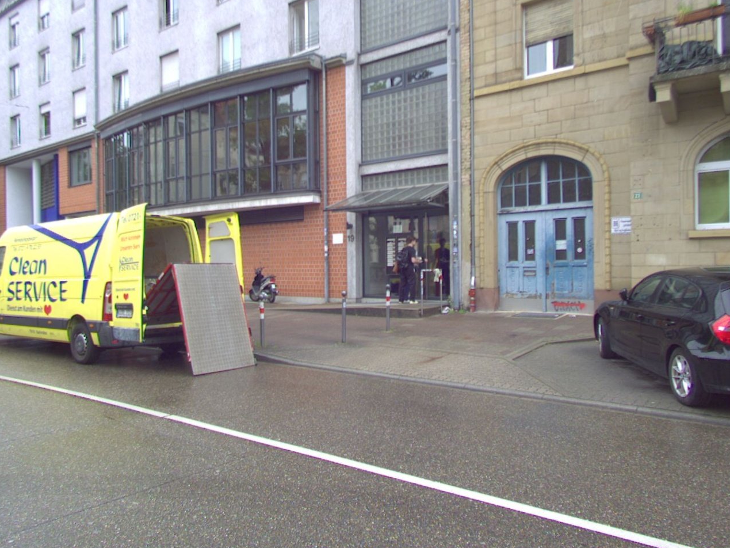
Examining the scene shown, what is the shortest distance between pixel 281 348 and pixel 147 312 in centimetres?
257

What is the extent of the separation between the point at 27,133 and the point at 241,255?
26597mm

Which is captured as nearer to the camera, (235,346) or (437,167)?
(235,346)

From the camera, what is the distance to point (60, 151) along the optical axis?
90.4 feet

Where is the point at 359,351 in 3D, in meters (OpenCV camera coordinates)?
(-0.11, 1.30, 9.90)

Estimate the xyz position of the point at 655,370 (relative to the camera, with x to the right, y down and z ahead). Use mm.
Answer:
(3889, 1264, 8072)

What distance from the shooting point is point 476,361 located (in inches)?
348

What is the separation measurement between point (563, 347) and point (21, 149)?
1222 inches

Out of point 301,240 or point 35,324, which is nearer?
point 35,324

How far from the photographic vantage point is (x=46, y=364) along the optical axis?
381 inches

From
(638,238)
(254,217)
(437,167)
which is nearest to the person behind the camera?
(638,238)

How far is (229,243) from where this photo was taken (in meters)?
9.89

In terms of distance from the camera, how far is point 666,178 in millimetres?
11985

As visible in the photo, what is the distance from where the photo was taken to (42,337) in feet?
32.4

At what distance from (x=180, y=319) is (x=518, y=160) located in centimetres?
882

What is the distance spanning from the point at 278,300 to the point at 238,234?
9.30 m

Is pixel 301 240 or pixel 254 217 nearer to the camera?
pixel 301 240

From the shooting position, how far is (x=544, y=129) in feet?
45.0

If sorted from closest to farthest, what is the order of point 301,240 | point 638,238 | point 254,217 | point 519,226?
point 638,238 < point 519,226 < point 301,240 < point 254,217

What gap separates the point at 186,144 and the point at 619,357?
16.2 m

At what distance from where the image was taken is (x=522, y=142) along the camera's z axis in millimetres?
14018

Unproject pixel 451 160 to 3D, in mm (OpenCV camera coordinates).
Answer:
(2227, -2872, 15106)

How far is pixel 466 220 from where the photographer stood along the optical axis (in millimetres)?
14942
